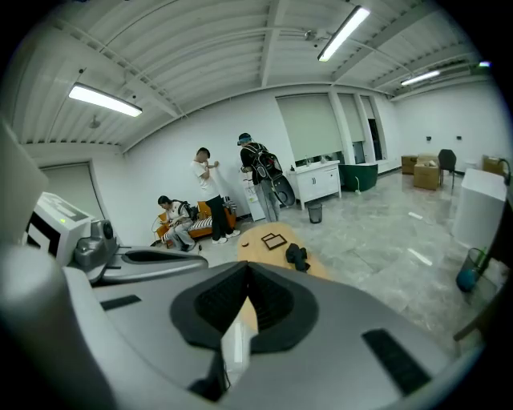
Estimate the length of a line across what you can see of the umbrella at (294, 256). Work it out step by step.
True span ≈ 13.8 cm
Edge pixels: (285, 251), (306, 262)
Span in the image = √((306 − 285)² + (262 − 251)²) = 24 px
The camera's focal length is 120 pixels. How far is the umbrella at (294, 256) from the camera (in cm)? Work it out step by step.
Distance = focal length × true span ÷ span in the image = 120 × 13.8 ÷ 24 = 69.0 cm
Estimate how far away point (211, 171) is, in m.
2.394
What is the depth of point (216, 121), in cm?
212.6
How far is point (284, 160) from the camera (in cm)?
239.8
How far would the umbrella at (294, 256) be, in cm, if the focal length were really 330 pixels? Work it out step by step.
Distance = focal length × true span ÷ span in the image = 330 × 13.8 ÷ 24 = 189.8 cm
